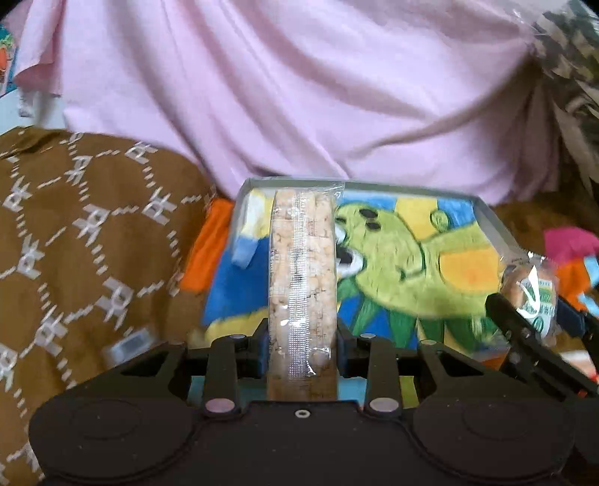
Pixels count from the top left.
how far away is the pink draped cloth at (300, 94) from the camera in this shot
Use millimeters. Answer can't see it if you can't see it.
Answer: That's 303 mm.
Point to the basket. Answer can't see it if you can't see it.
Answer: can't see it
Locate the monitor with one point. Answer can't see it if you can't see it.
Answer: can't see it
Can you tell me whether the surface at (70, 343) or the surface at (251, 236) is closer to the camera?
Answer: The surface at (70, 343), by the look of it.
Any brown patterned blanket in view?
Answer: Yes.
